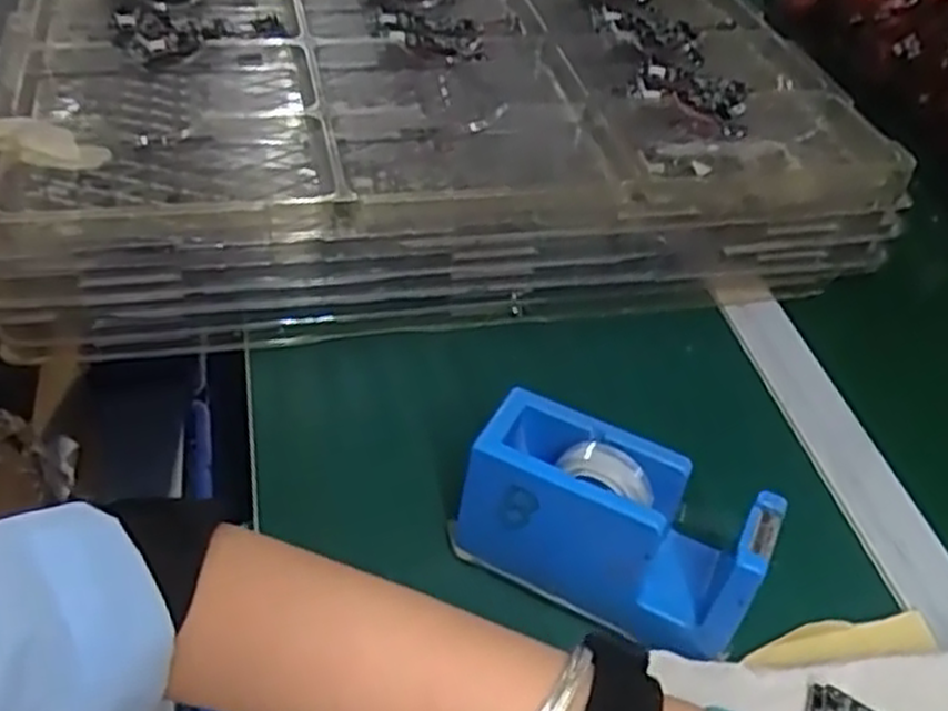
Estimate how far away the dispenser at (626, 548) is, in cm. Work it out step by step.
Opposite edges: (468, 455), (764, 581)
Real size ≈ 14.1 cm
Size in the image = √((764 − 468)² + (581 − 455)²) = 322 px
Focal length ≈ 890 px
Depth = focal length × real size ÷ size in the image = 890 × 14.1 ÷ 322 = 39.0 cm
